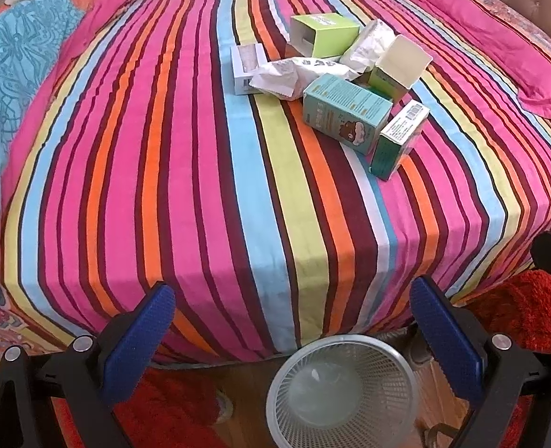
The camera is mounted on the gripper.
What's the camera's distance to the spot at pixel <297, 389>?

Looks like 579 millimetres.

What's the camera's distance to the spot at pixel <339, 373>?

Looks like 595 millimetres.

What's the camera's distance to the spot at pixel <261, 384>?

Looks like 601 millimetres.

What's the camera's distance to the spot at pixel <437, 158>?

Looks like 294 millimetres.

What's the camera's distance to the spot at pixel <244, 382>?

Looks like 605 millimetres.

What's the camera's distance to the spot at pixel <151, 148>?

Looks like 298 millimetres.

